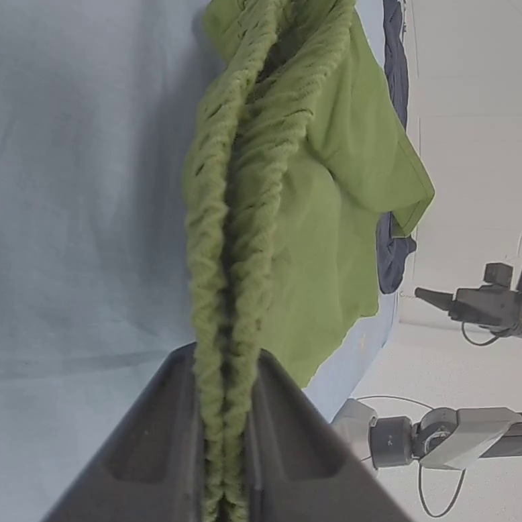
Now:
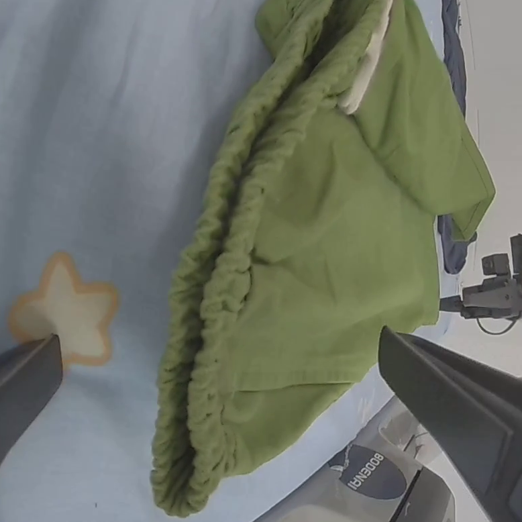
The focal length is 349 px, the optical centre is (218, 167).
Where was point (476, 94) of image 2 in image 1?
[418, 102]
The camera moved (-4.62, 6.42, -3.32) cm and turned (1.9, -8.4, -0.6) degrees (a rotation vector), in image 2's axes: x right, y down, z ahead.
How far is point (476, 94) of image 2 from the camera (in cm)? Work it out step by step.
In image 1: (418, 102)
Lens distortion: too large to triangulate
Depth ~ 92.6 cm
